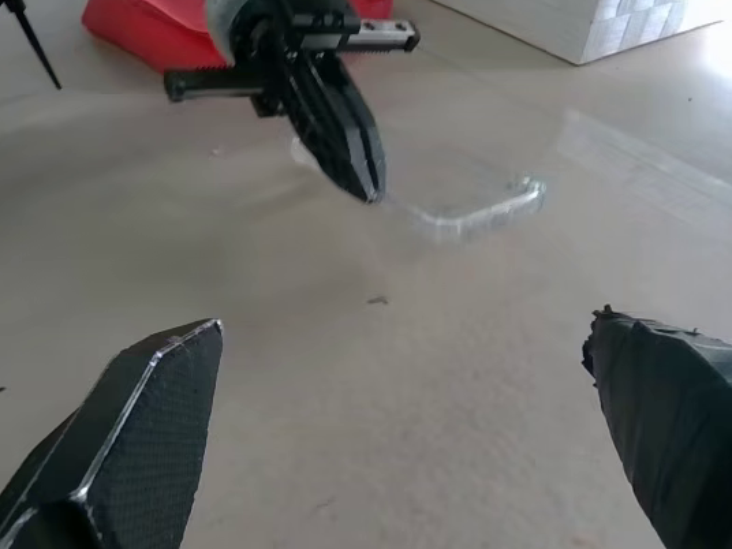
1. Range to the spot at (328, 157)?
A. 24.2 centimeters B. 16.8 centimeters C. 11.7 centimeters
A
2. Which is further off, the spot at (496, 81) or the spot at (693, 209)?
A. the spot at (693, 209) B. the spot at (496, 81)
B
3. I'd like the distance from the camera to the spot at (652, 49).
A. 25.8 centimeters B. 14.3 centimeters C. 46.7 centimeters D. 84.5 centimeters
C
4. which one is more distant the spot at (454, 406) or the spot at (473, 258)
A. the spot at (454, 406) B. the spot at (473, 258)
B
5. What's the distance to the spot at (731, 131) from the camera position?
A. 17.6 centimeters B. 36.2 centimeters
B
